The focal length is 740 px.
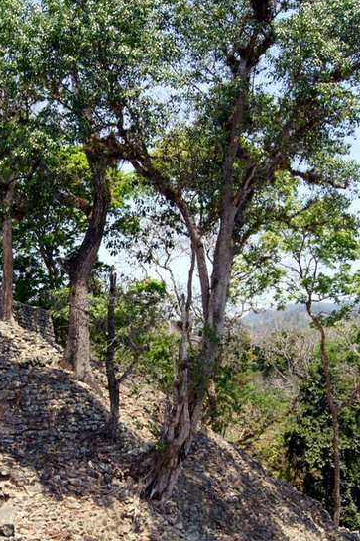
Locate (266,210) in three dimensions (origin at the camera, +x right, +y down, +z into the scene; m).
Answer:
(1.81, -1.26, 15.78)

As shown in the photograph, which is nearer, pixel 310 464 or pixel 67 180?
pixel 67 180

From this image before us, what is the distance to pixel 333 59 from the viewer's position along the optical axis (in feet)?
43.0

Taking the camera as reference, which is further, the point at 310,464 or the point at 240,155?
the point at 310,464

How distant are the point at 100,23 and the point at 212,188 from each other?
3760mm

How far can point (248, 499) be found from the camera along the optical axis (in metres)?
15.8

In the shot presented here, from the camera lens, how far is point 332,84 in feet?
43.1

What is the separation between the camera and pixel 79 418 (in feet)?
45.5

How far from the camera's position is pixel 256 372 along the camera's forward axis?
97.7ft

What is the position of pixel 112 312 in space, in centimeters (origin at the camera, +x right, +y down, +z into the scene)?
(-125, 78, 1360)

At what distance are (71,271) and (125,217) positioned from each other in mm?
2046

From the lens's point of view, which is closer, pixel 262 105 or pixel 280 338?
pixel 262 105

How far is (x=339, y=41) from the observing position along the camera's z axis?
44.1ft

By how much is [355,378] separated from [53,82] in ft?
57.0

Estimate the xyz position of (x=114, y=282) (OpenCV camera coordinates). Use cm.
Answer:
(-123, 23, 1382)

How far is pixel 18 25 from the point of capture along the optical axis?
13687mm

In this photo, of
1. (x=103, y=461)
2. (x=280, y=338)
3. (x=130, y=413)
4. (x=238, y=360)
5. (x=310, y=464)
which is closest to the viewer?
(x=103, y=461)

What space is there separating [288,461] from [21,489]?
14027 mm

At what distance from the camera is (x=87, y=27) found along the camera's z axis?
13.0 metres

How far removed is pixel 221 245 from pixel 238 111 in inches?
99.7

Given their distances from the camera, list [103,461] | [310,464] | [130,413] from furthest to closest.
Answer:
[310,464]
[130,413]
[103,461]

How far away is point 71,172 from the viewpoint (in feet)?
50.0

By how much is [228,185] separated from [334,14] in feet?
11.8
